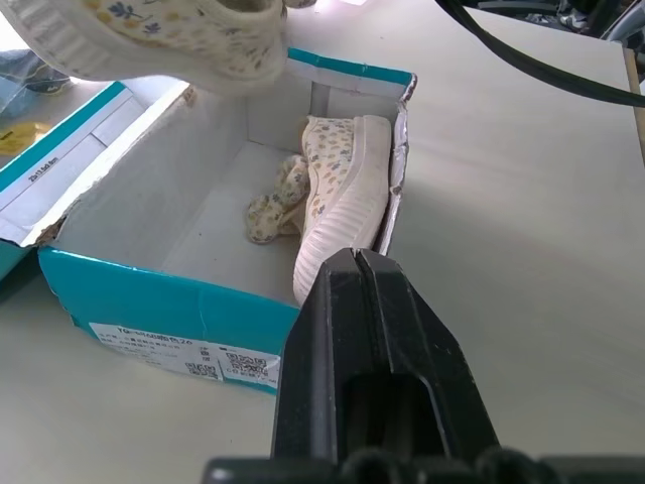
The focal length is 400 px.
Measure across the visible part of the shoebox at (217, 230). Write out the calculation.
Actual span ~ 23.1 cm
Edge pixels: (120, 352), (353, 62)
Apparent span = sqrt((353 - 120)**2 + (352 - 62)**2) = 372 px
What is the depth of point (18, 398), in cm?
18.5
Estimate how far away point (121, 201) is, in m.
0.192
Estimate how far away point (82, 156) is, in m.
0.272
